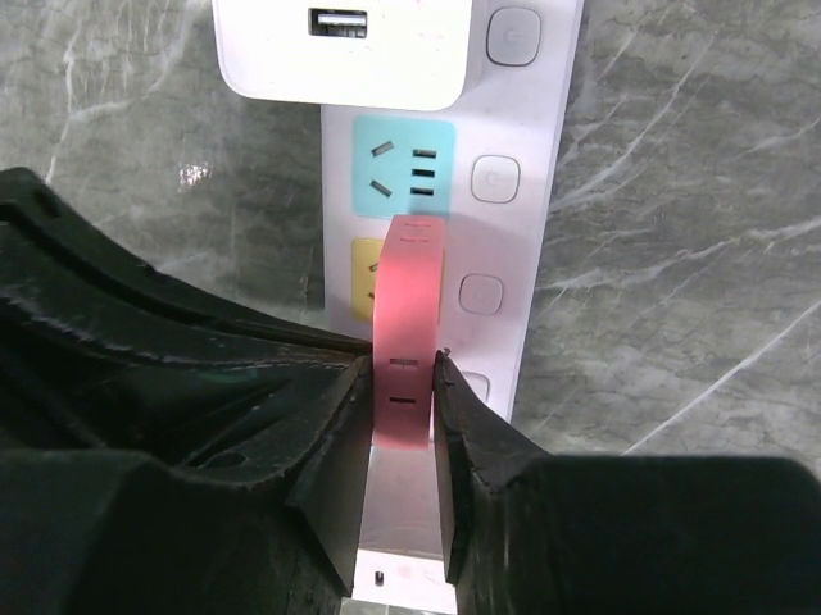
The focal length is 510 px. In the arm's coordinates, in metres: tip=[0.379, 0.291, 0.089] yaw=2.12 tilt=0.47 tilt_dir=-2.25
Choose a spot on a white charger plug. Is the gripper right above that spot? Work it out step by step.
White charger plug: at (382, 54)
Spot straight below the gripper: (402, 367)
Error right in the image ~ 0.001 m
Error up in the image ~ 0.082 m
Image right, in the arm's axes = (cos(yaw), sin(yaw)) = (cos(2.12), sin(2.12)) = (-0.522, 0.853)
Image up, in the arm's axes = (-sin(yaw), cos(yaw)) = (-0.853, -0.522)
Move = error right * image right + error up * image up = 0.001 * (-0.522, 0.853) + 0.082 * (-0.853, -0.522) = (-0.070, -0.042) m
Target = tip + move = (0.379, 0.291) + (-0.070, -0.042) = (0.309, 0.249) m
Distance to move = sqrt((-0.070)**2 + (-0.042)**2) = 0.082 m
Lined up (within 0.02 m)? 0.082 >= 0.02, so no
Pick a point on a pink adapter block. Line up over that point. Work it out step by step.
Pink adapter block: at (412, 259)
Spot straight below the gripper: (402, 367)
Error right in the image ~ 0.005 m
Error up in the image ~ 0.035 m
Image right, in the arm's axes = (cos(yaw), sin(yaw)) = (cos(2.12), sin(2.12)) = (-0.522, 0.853)
Image up, in the arm's axes = (-sin(yaw), cos(yaw)) = (-0.853, -0.522)
Move = error right * image right + error up * image up = 0.005 * (-0.522, 0.853) + 0.035 * (-0.853, -0.522) = (-0.032, -0.014) m
Target = tip + move = (0.379, 0.291) + (-0.032, -0.014) = (0.347, 0.277) m
Distance to move = sqrt((-0.032)**2 + (-0.014)**2) = 0.035 m
Lined up before the move (within 0.02 m)? 0.035 >= 0.02, so no
